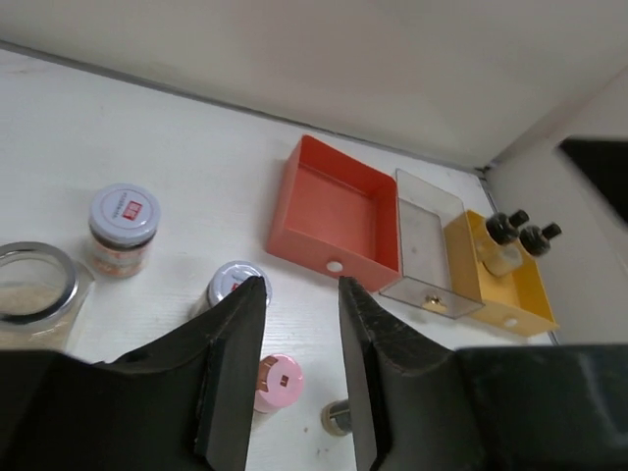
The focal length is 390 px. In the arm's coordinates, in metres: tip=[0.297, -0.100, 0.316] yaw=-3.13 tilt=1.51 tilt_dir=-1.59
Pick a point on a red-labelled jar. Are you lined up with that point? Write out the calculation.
Red-labelled jar: at (124, 226)
Where the gripper would land if lowered straight down: (162, 418)
Gap right in the image: about -0.081 m
Gap up in the image: about 0.141 m
Image right, in the arm's axes = (cos(yaw), sin(yaw)) = (cos(-3.13), sin(-3.13)) = (-1.000, -0.012)
Image up, in the arm's axes = (-sin(yaw), cos(yaw)) = (0.012, -1.000)
Move = gap right * image right + gap up * image up = -0.081 * (-1.000, -0.012) + 0.141 * (0.012, -1.000) = (0.083, -0.140) m
New position = tip + move = (0.297, -0.100) + (0.083, -0.140) = (0.380, -0.240) m
Distance to move = sqrt(0.083^2 + (-0.140)^2) = 0.163 m
Lined up (within 0.02 m)? 0.163 >= 0.02, so no
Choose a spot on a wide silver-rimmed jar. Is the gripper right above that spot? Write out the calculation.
Wide silver-rimmed jar: at (39, 289)
Where the gripper would land if lowered straight down: (162, 418)
Gap right in the image: about -0.139 m
Gap up in the image: about 0.101 m
Image right, in the arm's axes = (cos(yaw), sin(yaw)) = (cos(-3.13), sin(-3.13)) = (-1.000, -0.012)
Image up, in the arm's axes = (-sin(yaw), cos(yaw)) = (0.012, -1.000)
Move = gap right * image right + gap up * image up = -0.139 * (-1.000, -0.012) + 0.101 * (0.012, -1.000) = (0.140, -0.099) m
New position = tip + move = (0.297, -0.100) + (0.140, -0.099) = (0.437, -0.199) m
Distance to move = sqrt(0.140^2 + (-0.099)^2) = 0.171 m
Lined up (within 0.02 m)? 0.171 >= 0.02, so no
